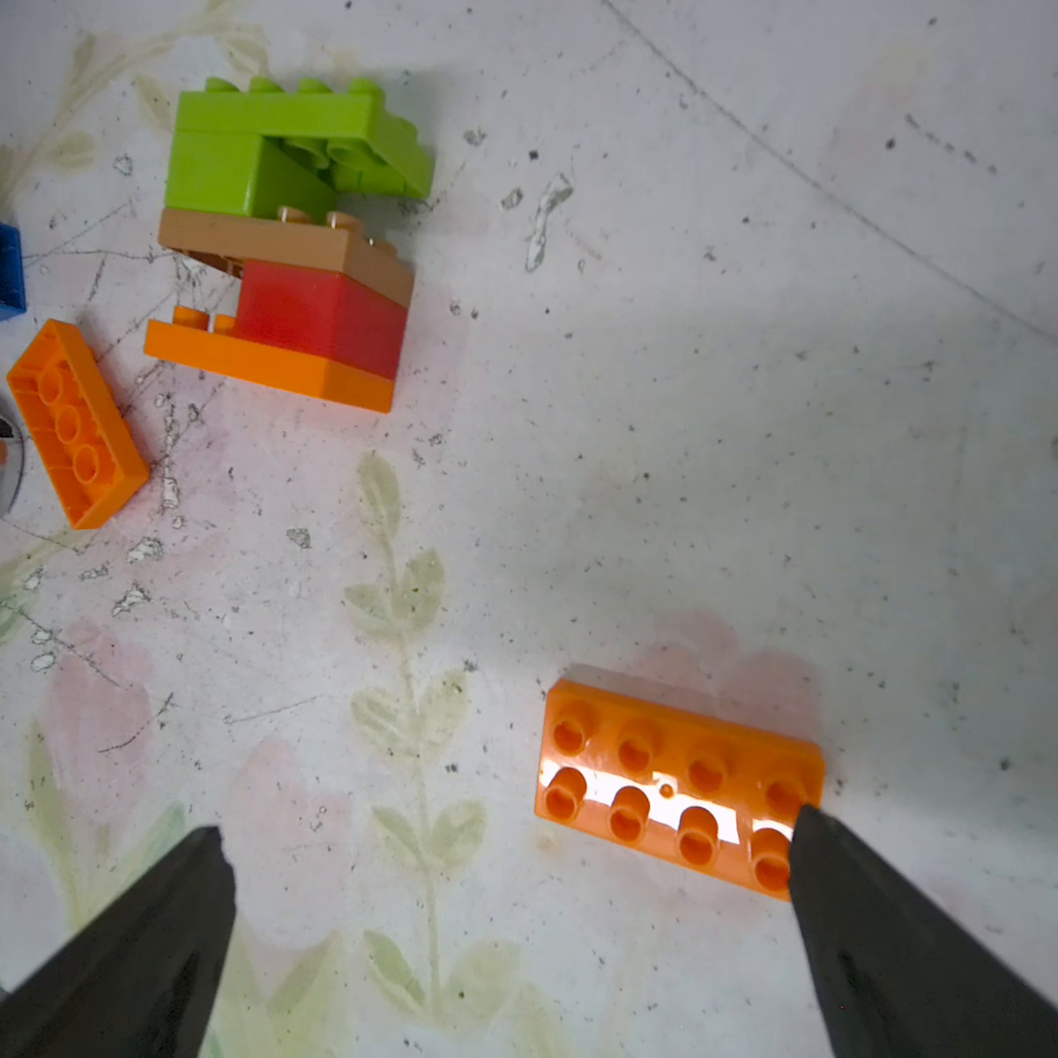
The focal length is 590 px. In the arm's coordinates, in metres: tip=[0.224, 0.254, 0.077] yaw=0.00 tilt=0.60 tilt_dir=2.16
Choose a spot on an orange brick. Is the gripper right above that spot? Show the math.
Orange brick: at (688, 787)
Going straight down, the gripper lands at: (587, 749)
Offset right in the picture ≈ 0.024 m
Offset up in the picture ≈ -0.006 m
Picture right, in the arm's axes = (cos(yaw), sin(yaw)) = (cos(0.00), sin(0.00)) = (1.000, 0.000)
Picture up, in the arm's axes = (-sin(yaw), cos(yaw)) = (0.000, 1.000)
Move = offset right · picture right + offset up · picture up = 0.024 · (1.000, 0.000) + (-0.006) · (0.000, 1.000) = (0.024, -0.006) m
New position = tip + move = (0.224, 0.254) + (0.024, -0.006) = (0.248, 0.248) m
Distance to move = √(0.024² + (-0.006)²) = 0.025 m
Lined up (within 0.02 m)? 0.025 ≥ 0.02, so no
